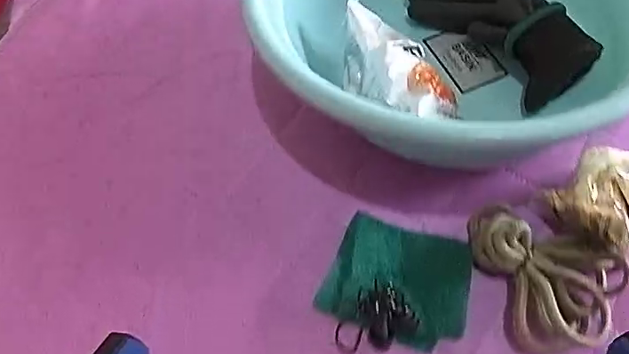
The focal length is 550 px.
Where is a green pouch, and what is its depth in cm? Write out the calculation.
Location: (392, 276)
Edge pixels: (336, 256), (466, 305)
Size in pixels = √((466 - 336)² + (305 - 256)²) = 139 px
Physical size ≈ 7.6 cm
Distance from the camera = focal length × physical size / size in pixels = 550 × 7.6 / 139 = 30.1 cm
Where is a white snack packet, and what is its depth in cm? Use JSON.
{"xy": [392, 62], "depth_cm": 31.8}
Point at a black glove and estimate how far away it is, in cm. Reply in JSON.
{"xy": [497, 20], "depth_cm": 35.6}
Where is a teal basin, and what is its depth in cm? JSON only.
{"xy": [260, 10], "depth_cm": 29.2}
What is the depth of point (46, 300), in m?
0.308
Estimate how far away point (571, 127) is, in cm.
23.7
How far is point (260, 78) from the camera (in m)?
0.389
